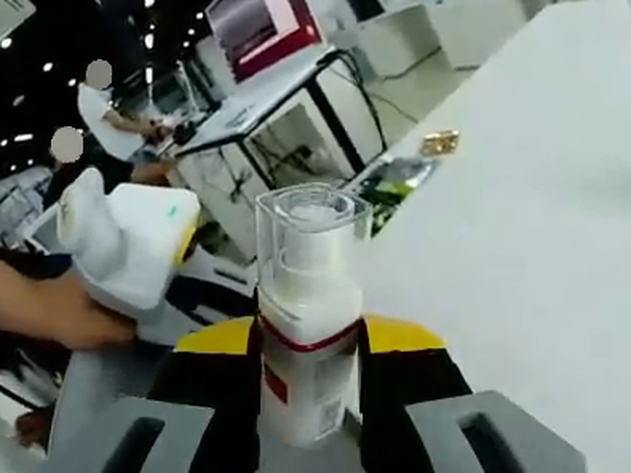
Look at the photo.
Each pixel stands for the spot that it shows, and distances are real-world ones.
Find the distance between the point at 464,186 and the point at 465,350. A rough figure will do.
8 inches

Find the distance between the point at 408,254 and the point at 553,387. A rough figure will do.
8 inches

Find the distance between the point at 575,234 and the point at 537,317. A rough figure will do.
4 inches

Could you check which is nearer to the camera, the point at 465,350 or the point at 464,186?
the point at 465,350

